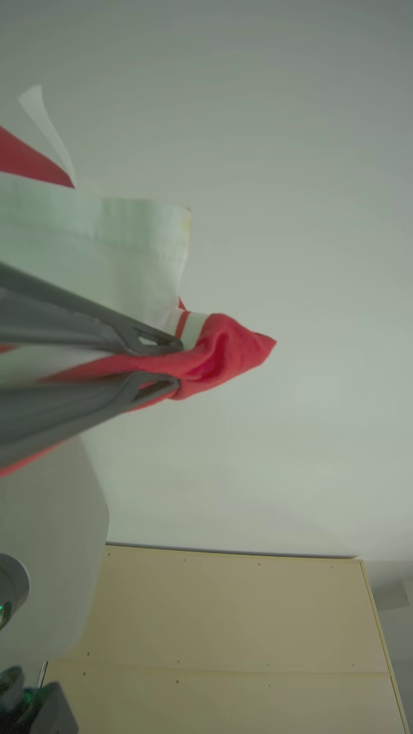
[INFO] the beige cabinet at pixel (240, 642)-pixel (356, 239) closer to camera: pixel (356, 239)
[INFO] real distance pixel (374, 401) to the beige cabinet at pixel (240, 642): 39.1in
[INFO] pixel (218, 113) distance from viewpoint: 15.9in
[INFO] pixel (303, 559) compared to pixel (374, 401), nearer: pixel (374, 401)
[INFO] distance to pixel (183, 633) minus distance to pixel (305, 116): 22.7in
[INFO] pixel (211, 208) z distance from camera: 19.2in
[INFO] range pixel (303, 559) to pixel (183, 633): 22.4in
